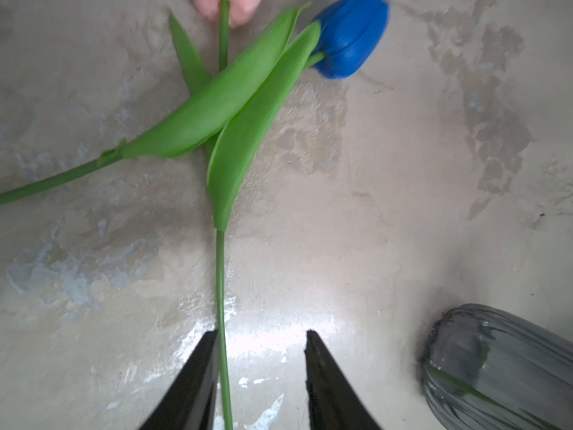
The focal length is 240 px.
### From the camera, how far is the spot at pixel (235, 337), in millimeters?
154 mm

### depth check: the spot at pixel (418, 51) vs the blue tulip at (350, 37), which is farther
the spot at pixel (418, 51)

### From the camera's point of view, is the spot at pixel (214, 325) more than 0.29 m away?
no

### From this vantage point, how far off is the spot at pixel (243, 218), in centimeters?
15.0 cm

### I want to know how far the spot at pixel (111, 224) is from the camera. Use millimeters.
120 mm

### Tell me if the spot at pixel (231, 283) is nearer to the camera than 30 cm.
yes

